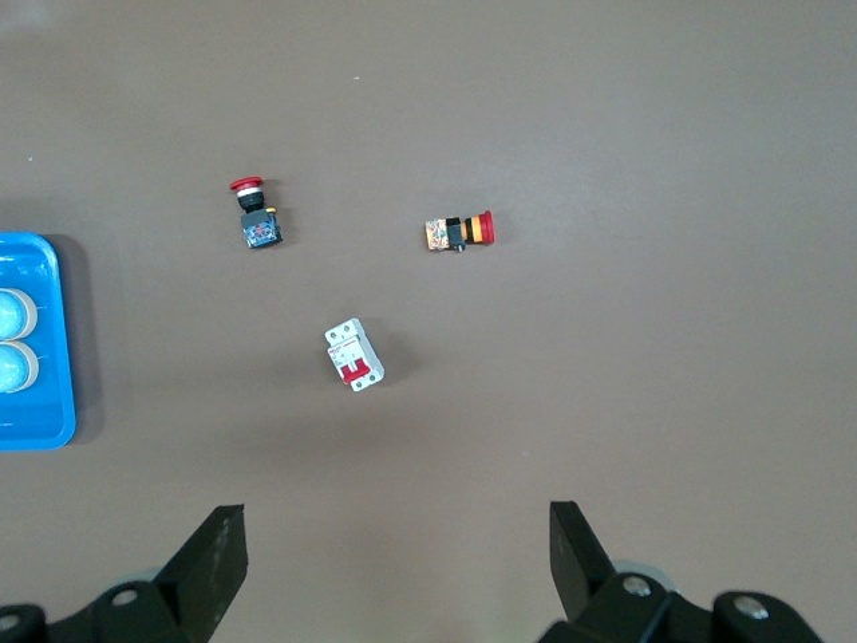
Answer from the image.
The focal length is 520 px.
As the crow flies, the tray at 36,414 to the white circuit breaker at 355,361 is 433 millimetres.
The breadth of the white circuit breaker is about 46 millimetres.
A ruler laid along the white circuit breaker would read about 76 millimetres.
